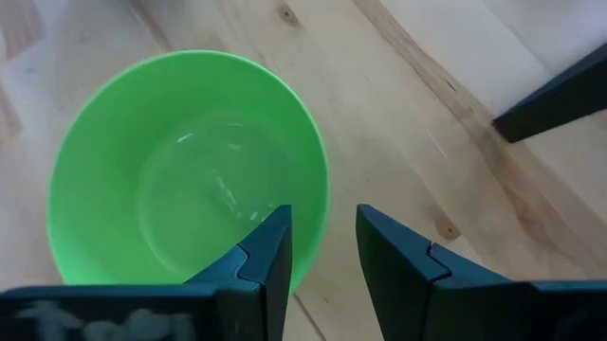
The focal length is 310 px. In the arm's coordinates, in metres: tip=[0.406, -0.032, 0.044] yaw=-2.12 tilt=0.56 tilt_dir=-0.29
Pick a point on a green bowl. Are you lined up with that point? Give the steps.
Green bowl: at (193, 151)
Where the gripper would land: (338, 223)
Error right in the picture ≈ -0.079 m
Error up in the picture ≈ 0.039 m
Picture right, in the arm's axes = (cos(yaw), sin(yaw)) = (cos(-2.12), sin(-2.12)) = (-0.522, -0.853)
Picture up, in the arm's axes = (-sin(yaw), cos(yaw)) = (0.853, -0.522)
Move = error right × picture right + error up × picture up = -0.079 × (-0.522, -0.853) + 0.039 × (0.853, -0.522) = (0.075, 0.047) m
Goal = tip + move = (0.406, -0.032) + (0.075, 0.047) = (0.481, 0.015) m
Length of the move = √(0.075² + 0.047²) = 0.089 m
Lined up (within 0.02 m)? 0.089 ≥ 0.02, so no
